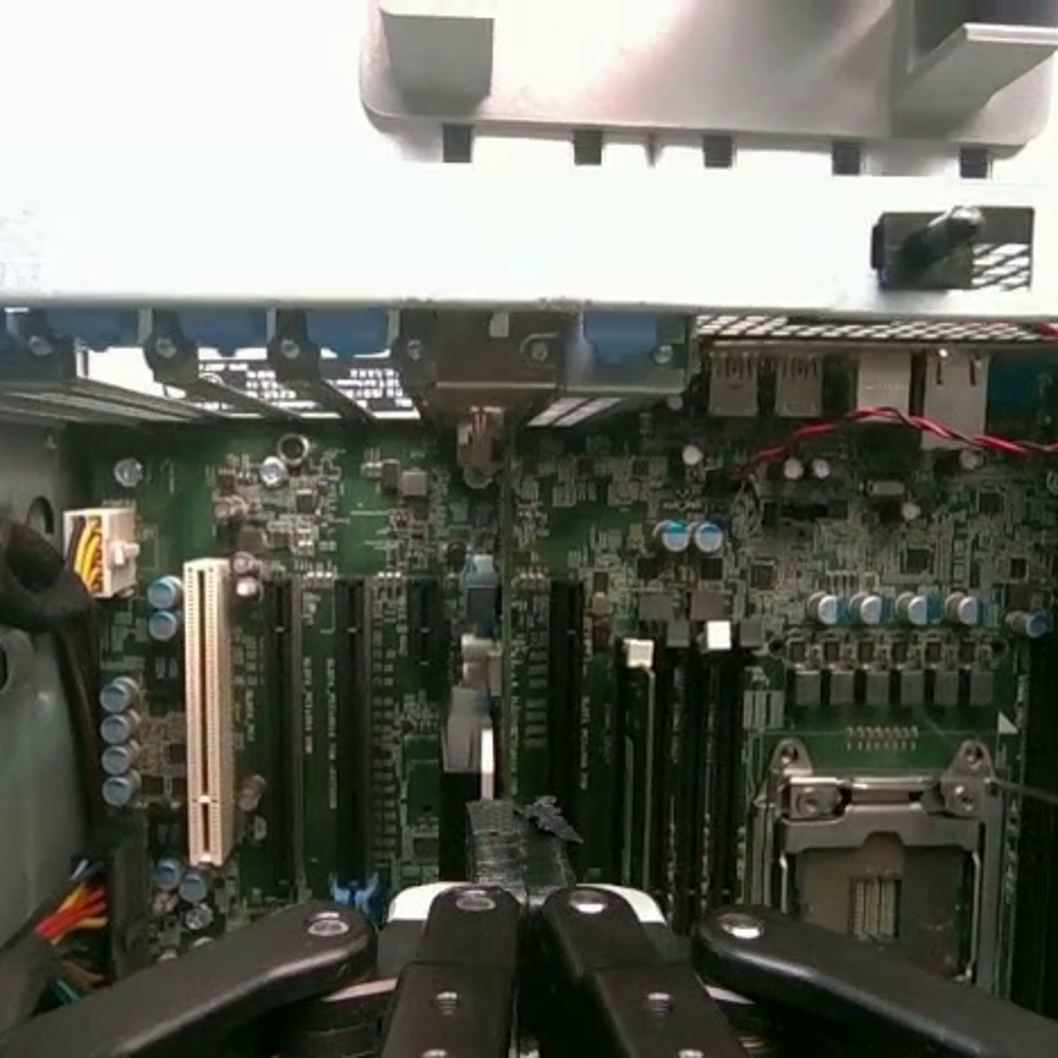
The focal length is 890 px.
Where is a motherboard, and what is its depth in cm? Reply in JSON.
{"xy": [724, 627], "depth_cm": 24.2}
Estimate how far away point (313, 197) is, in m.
0.103
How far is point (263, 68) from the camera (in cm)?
26.0
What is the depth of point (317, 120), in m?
0.262
